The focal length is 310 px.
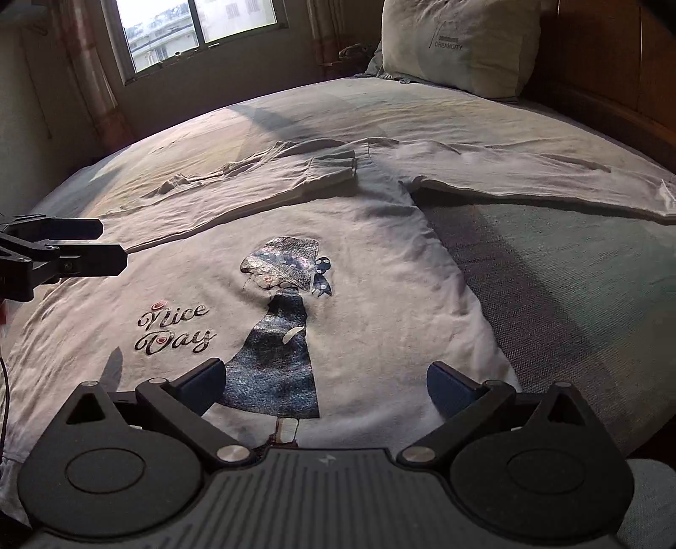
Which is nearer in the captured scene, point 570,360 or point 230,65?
point 570,360

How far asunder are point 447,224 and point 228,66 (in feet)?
8.218

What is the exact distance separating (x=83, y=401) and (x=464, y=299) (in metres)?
0.190

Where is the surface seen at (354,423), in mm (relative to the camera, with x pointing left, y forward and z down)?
(-13, 139, 63)

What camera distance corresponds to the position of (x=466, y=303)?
175mm

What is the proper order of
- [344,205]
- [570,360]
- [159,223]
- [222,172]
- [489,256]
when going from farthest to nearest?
[222,172] → [159,223] → [344,205] → [489,256] → [570,360]

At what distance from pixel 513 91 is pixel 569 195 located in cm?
52.3

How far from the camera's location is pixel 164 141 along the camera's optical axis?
86.4cm

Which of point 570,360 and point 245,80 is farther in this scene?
point 245,80

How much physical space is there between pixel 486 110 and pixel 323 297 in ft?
1.859

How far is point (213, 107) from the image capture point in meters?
2.057

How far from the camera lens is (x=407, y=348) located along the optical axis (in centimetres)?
16.5

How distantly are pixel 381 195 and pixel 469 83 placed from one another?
62.0cm

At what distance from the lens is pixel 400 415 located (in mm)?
137

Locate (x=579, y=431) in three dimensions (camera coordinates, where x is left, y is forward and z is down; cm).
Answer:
(-6.0, 5.2, 3.4)

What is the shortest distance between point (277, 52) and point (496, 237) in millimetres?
2494

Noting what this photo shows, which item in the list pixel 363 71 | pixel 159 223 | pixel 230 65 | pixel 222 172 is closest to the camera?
pixel 159 223

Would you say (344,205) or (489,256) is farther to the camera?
(344,205)

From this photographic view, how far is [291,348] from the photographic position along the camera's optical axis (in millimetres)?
179

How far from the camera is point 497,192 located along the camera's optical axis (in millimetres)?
260

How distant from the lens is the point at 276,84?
2047 millimetres

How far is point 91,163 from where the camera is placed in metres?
1.946

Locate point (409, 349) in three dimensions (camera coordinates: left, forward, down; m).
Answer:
(-0.044, 0.164, 0.032)
